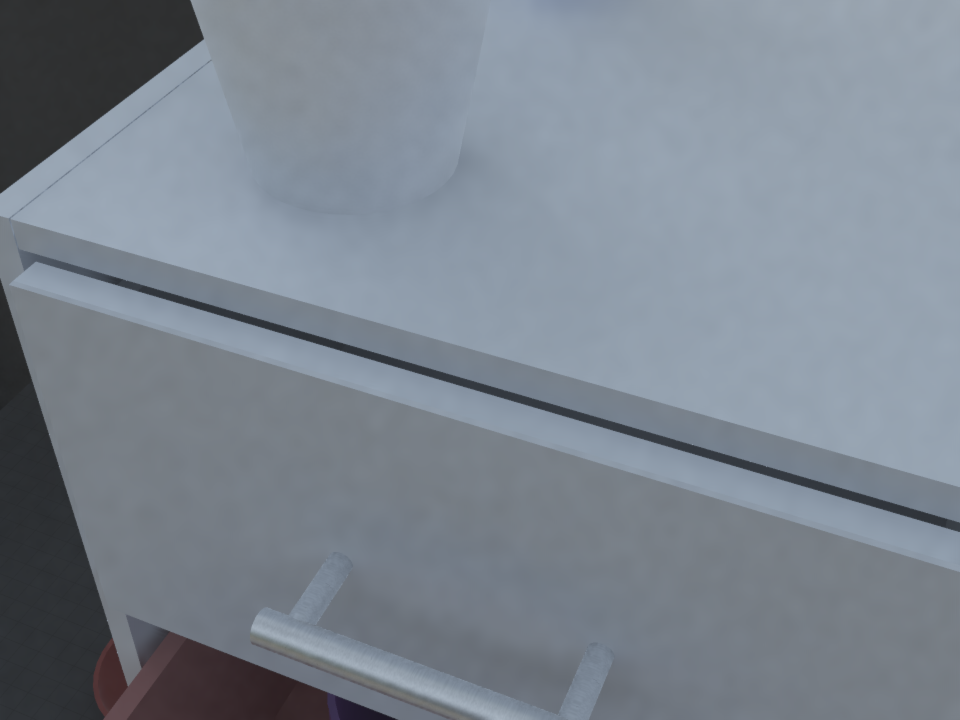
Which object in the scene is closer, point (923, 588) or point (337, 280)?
point (923, 588)

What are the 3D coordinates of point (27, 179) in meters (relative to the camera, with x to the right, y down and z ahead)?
(-0.134, -0.054, 0.365)

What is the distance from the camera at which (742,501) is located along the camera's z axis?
28.6 cm

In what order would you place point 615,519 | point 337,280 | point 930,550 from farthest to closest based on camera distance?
point 337,280
point 615,519
point 930,550

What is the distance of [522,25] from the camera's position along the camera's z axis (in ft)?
1.46

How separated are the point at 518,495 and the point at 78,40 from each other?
798 mm

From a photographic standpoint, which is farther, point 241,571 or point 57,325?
point 241,571

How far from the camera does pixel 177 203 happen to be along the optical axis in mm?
356

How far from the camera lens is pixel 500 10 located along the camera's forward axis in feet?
1.49

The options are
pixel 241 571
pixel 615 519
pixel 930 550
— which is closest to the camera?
pixel 930 550

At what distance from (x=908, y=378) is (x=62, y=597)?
0.71 meters

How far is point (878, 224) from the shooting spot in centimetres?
35.0

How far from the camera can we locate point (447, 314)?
0.32 meters

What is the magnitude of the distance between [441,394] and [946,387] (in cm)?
12.4

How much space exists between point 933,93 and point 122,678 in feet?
2.03

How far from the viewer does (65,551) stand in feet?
2.95

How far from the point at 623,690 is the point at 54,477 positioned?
712mm

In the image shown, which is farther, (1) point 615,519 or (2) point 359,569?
(2) point 359,569

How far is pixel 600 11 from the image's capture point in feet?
1.49

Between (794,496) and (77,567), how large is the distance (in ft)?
2.34

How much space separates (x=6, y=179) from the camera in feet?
3.11

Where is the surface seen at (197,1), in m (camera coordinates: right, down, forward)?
(-0.073, -0.093, 0.318)

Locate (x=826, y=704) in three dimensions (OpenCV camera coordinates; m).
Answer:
(0.090, 0.089, 0.318)
